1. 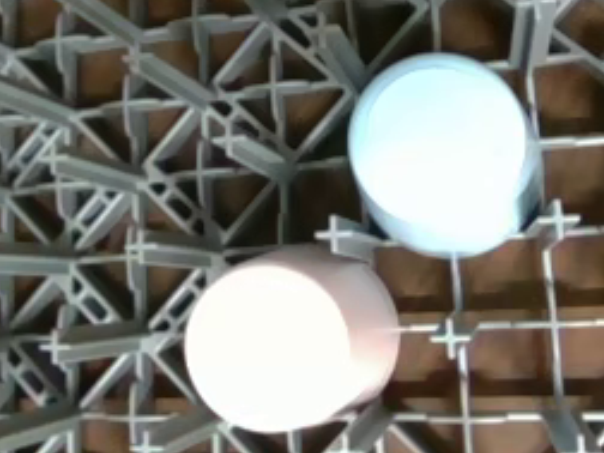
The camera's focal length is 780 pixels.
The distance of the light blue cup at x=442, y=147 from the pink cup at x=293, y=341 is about eight centimetres.
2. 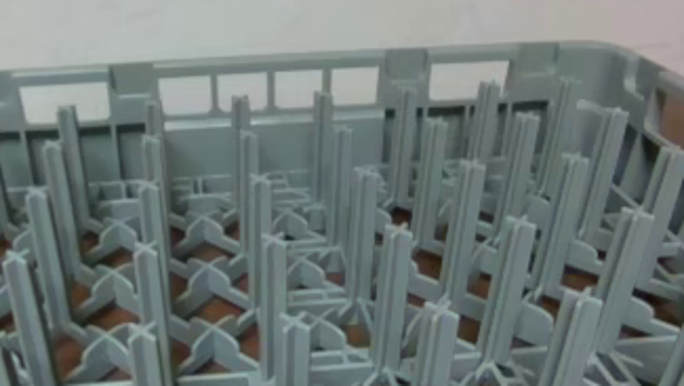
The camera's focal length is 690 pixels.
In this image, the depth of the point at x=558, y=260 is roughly thirty-nine centimetres.
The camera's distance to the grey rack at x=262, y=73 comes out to forty-six centimetres.
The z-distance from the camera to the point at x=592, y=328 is twenty-six centimetres.
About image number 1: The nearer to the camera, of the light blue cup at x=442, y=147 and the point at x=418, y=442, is the light blue cup at x=442, y=147.
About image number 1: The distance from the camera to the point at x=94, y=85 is forty centimetres.
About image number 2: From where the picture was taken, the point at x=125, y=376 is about thirty-two centimetres away.
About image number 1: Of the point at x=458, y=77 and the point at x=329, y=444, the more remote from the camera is the point at x=329, y=444.
